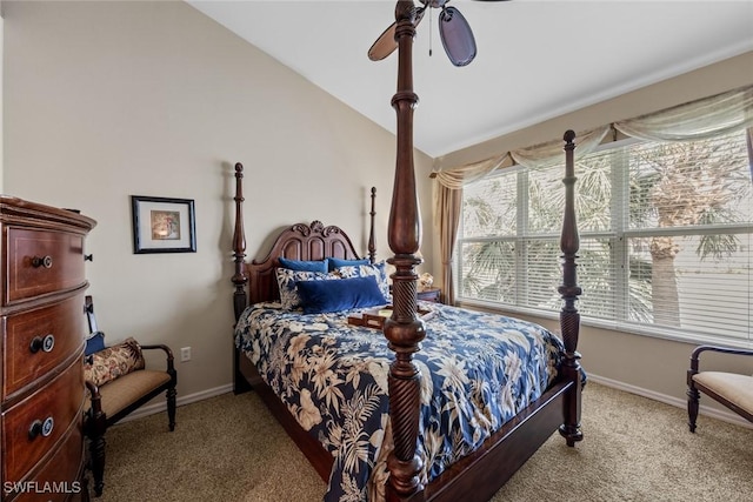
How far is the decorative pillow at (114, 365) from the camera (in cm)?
191.9
